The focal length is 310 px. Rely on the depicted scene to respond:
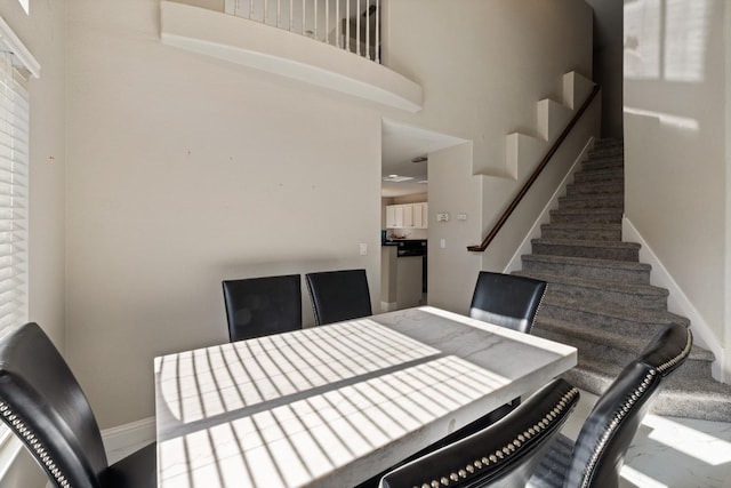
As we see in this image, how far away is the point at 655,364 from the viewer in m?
0.77

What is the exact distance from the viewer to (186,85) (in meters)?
2.03

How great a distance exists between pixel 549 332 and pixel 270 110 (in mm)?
2975

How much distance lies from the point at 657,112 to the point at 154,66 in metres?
4.00

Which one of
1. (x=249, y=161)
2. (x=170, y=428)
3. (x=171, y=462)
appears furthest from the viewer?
(x=249, y=161)

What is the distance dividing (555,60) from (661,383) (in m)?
5.18

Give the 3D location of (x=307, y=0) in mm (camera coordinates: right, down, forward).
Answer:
(-656, -2768, 3561)

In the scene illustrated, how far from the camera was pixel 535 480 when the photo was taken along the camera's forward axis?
1063mm

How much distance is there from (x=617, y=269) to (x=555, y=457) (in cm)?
256

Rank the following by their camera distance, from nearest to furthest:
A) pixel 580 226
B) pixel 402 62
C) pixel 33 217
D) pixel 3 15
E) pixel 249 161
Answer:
pixel 3 15 → pixel 33 217 → pixel 249 161 → pixel 402 62 → pixel 580 226

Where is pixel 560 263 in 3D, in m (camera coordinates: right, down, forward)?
(2.13, 0.21, 3.42)

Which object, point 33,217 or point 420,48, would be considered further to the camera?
point 420,48

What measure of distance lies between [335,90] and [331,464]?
2.58 m

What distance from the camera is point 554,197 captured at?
4270mm

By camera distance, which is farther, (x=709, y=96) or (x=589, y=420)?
(x=709, y=96)

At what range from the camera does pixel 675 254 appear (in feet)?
8.50

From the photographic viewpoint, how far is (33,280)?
1344 mm

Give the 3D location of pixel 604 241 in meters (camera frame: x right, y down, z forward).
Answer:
(2.49, -0.02, 3.26)

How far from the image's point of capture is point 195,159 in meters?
2.06

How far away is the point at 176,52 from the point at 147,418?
2314 mm

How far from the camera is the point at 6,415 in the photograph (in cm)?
63

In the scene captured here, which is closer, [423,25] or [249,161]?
[249,161]

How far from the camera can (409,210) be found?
9.15 m
